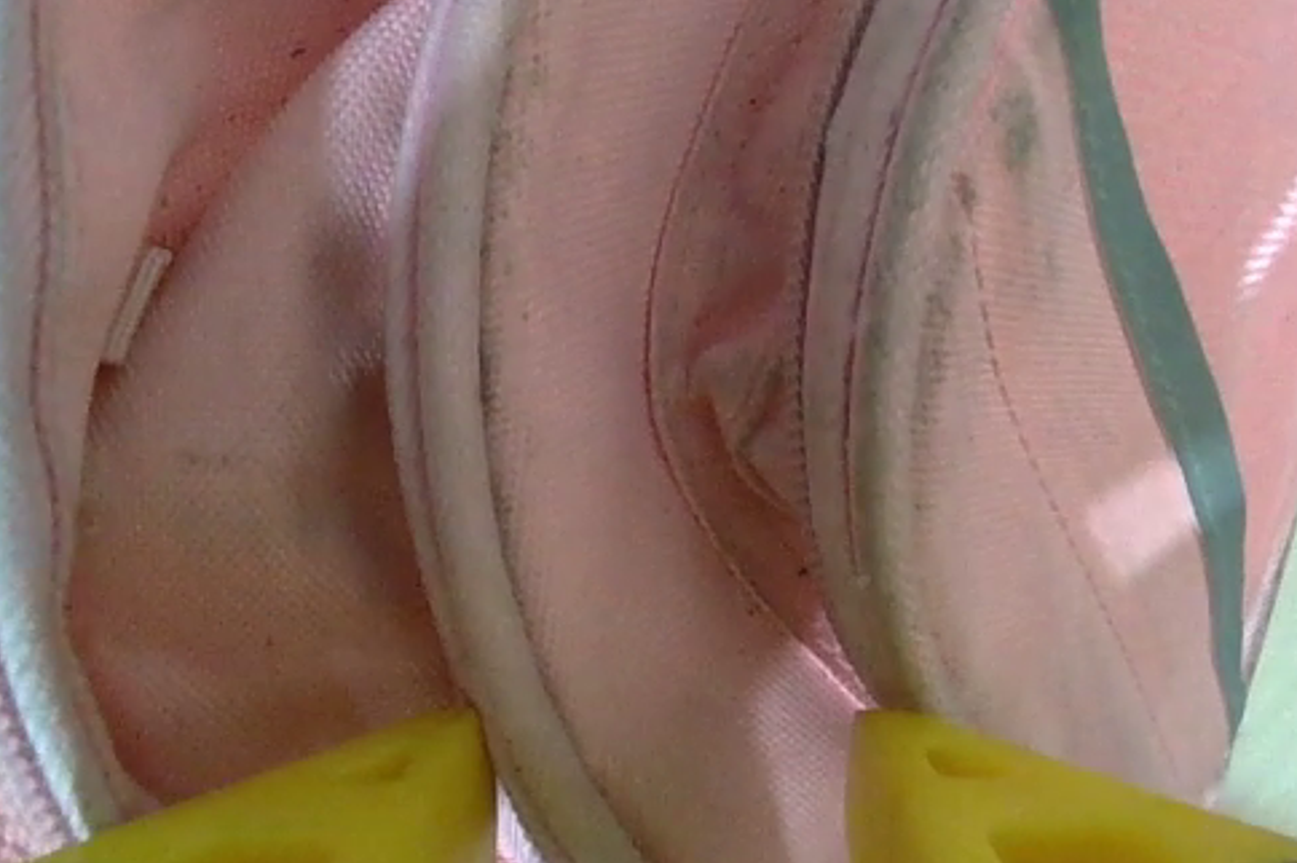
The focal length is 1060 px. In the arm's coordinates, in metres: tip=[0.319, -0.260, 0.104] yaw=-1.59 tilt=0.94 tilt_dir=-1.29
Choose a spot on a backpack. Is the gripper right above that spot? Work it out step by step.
Backpack: at (660, 247)
Where the gripper would land: (663, 756)
Offset right in the picture: about 0.013 m
Offset up in the picture: about 0.044 m
Picture right, in the arm's axes = (cos(yaw), sin(yaw)) = (cos(-1.59), sin(-1.59)) = (-0.019, -1.000)
Picture up, in the arm's axes = (-sin(yaw), cos(yaw)) = (1.000, -0.019)
Move = offset right * picture right + offset up * picture up = 0.013 * (-0.019, -1.000) + 0.044 * (1.000, -0.019) = (0.044, -0.014) m
New position = tip + move = (0.319, -0.260) + (0.044, -0.014) = (0.363, -0.274) m
Distance to move = sqrt(0.044^2 + (-0.014)^2) = 0.046 m
Lined up (within 0.02 m)? 0.046 >= 0.02, so no
